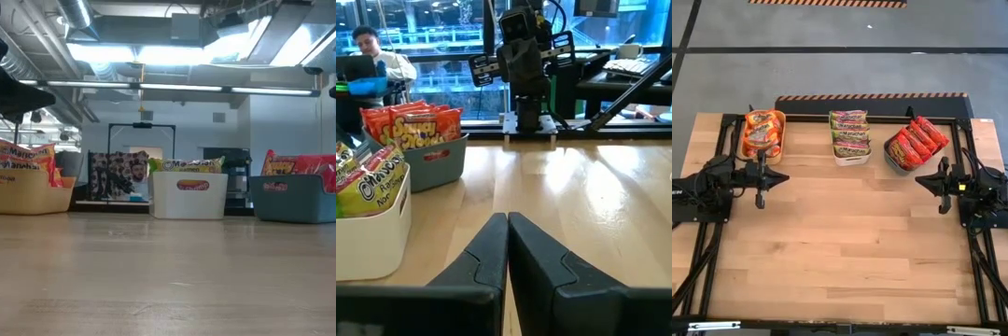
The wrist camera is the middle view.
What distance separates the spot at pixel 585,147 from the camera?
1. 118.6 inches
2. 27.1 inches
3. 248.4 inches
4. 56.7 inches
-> 2
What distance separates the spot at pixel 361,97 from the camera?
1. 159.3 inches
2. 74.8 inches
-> 2
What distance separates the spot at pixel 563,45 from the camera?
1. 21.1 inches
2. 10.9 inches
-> 1
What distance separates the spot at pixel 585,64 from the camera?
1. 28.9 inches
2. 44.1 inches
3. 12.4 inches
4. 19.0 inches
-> 2
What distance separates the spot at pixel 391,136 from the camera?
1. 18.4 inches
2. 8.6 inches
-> 1
